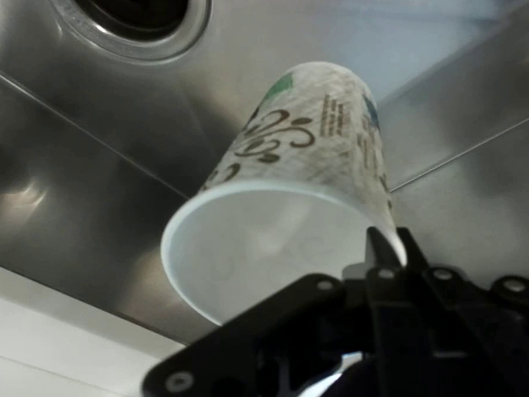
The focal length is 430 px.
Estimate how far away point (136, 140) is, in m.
0.402
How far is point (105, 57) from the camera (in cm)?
34.5
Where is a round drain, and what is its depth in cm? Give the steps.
Position in the image: (146, 28)
Endpoints: (71, 28), (204, 28)
Size in the image = 204 − 71 = 133 px
Actual size ≈ 10.1 cm
Distance = focal length × actual size ÷ size in the image = 430 × 10.1 ÷ 133 = 32.7 cm
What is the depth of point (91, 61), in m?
0.347
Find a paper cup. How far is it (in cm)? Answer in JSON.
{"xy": [270, 227], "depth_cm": 21.3}
